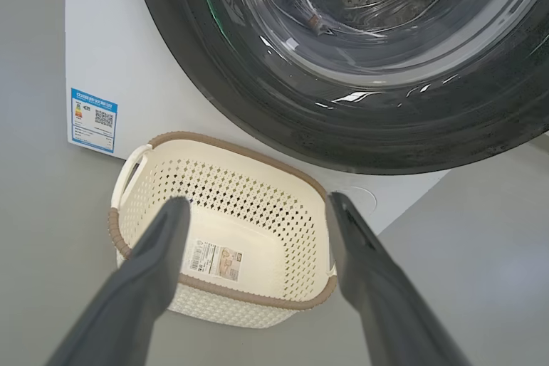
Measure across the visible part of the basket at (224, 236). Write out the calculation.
True span: about 23.5 cm
Edges: (201, 318), (250, 150)
Apparent span = sqrt((250 - 201)^2 + (318 - 150)^2) = 175 px
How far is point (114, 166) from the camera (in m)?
0.57
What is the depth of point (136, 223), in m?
0.49
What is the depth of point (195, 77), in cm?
39.4
